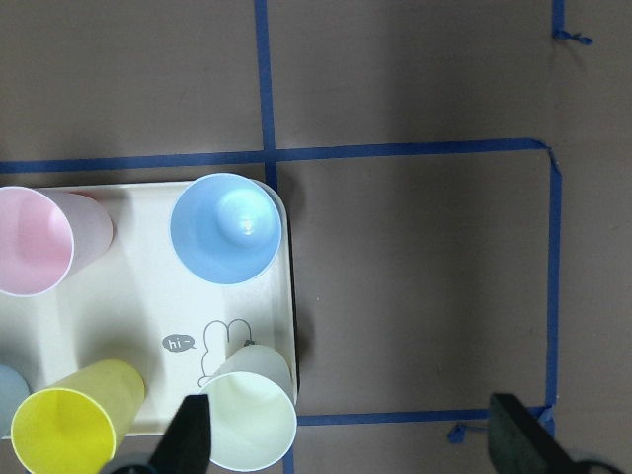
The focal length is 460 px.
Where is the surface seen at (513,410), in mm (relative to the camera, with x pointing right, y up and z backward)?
(56, -49, -132)

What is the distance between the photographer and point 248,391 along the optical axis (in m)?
0.413

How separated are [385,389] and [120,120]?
0.327 metres

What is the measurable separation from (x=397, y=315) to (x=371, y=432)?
11.2 cm

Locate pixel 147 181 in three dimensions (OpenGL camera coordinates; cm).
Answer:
(-14.5, 4.9, -39.0)

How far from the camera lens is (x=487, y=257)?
39.6 centimetres

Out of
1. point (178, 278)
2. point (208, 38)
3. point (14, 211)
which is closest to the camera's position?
point (14, 211)

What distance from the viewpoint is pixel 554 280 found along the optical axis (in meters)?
0.399

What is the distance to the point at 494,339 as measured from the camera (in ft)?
1.333

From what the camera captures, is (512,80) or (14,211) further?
(512,80)

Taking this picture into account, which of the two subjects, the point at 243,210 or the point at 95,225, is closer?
the point at 95,225

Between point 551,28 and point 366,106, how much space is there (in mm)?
161

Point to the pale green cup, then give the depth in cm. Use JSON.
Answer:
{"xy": [252, 421], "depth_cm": 38.8}

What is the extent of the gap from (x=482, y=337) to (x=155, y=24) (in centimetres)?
38.3

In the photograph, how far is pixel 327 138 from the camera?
0.384 meters

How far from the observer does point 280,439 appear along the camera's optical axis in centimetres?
34.1

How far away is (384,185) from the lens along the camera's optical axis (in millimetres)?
388

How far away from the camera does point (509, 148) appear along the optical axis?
383 mm
